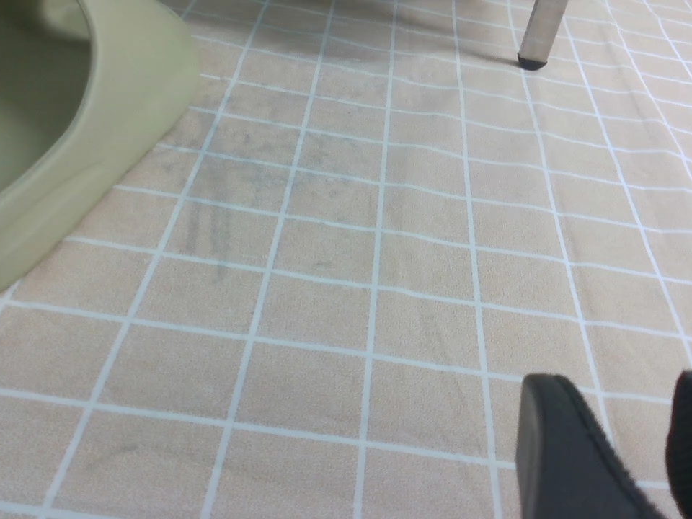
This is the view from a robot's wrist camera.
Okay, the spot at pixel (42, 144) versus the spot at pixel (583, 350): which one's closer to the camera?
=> The spot at pixel (583, 350), I think.
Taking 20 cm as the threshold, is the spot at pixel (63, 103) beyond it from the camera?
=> Yes.
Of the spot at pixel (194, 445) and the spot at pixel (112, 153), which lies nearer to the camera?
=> The spot at pixel (194, 445), by the look of it.
